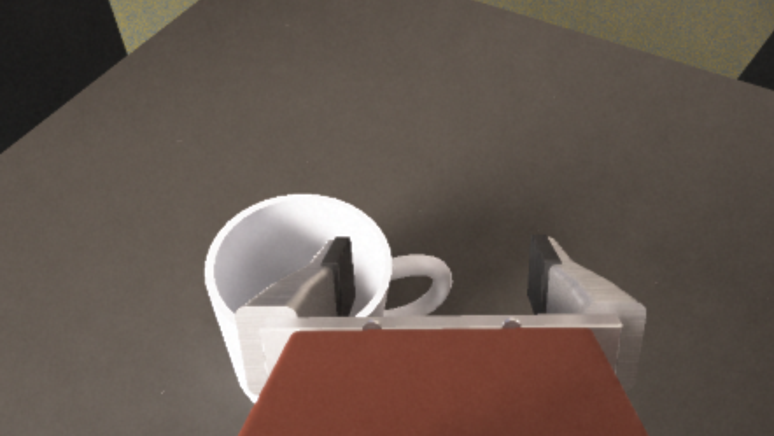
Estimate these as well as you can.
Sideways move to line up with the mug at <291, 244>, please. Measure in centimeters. left: 7.6 cm
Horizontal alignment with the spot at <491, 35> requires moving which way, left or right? right
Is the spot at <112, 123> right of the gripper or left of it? left
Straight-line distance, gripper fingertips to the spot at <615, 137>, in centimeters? 33.1 cm
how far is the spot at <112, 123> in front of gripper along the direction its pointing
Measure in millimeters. 190 mm
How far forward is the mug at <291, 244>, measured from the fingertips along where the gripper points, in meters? 0.068 m
